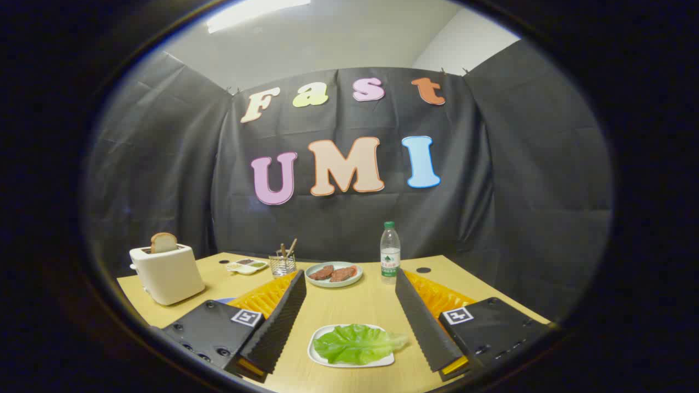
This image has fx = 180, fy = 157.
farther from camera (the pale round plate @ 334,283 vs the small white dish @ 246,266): the small white dish
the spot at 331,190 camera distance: 0.904 m
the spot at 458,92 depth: 0.852 m
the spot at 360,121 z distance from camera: 0.929 m
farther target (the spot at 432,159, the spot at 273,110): the spot at 273,110
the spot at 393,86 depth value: 0.935 m
